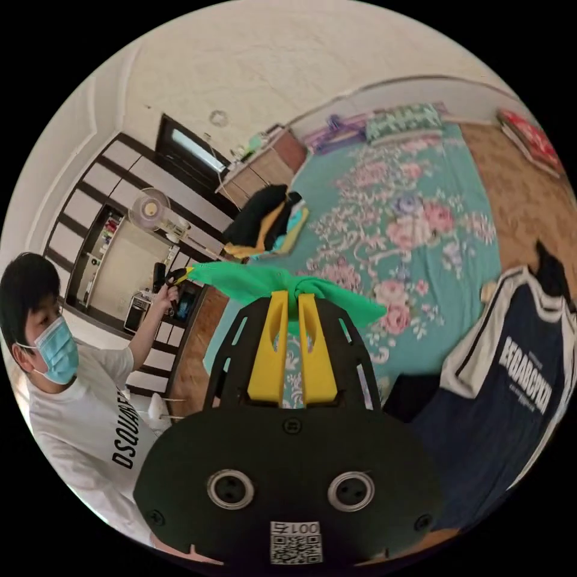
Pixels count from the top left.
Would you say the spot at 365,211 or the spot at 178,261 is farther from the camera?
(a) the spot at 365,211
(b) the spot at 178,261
b
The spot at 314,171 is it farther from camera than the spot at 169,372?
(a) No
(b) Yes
a
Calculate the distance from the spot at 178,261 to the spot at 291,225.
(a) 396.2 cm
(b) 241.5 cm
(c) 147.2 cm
b
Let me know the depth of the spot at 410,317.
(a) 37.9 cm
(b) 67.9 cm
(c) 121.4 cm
a
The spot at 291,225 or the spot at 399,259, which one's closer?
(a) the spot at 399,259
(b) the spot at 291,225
a
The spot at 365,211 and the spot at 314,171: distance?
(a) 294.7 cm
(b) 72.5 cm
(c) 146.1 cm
b
